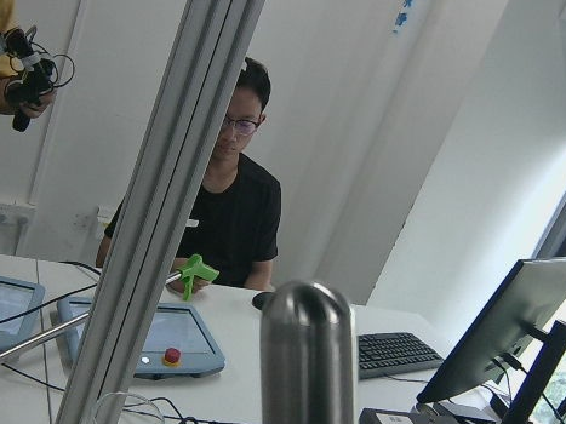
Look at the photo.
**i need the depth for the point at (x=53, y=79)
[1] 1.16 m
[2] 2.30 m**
1

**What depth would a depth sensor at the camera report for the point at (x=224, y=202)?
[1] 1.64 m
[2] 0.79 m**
1

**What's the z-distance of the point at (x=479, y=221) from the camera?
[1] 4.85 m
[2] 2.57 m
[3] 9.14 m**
2

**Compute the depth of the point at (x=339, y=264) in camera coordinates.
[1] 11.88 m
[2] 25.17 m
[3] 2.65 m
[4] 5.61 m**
3

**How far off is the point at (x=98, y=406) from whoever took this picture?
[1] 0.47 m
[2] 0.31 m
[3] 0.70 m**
1

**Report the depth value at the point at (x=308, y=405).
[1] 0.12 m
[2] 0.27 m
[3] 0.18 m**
1

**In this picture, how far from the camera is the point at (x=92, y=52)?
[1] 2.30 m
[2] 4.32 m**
1

